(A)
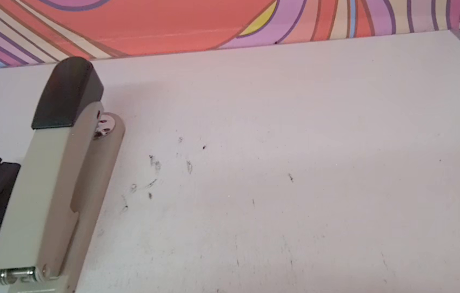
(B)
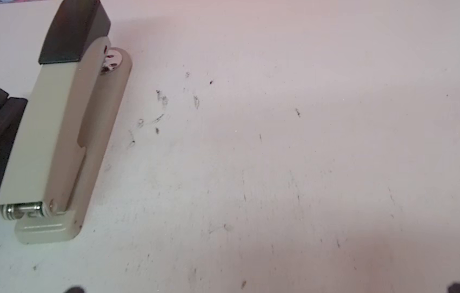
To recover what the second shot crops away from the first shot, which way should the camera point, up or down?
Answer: Up
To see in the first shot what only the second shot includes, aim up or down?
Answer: Down
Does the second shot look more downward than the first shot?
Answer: Yes
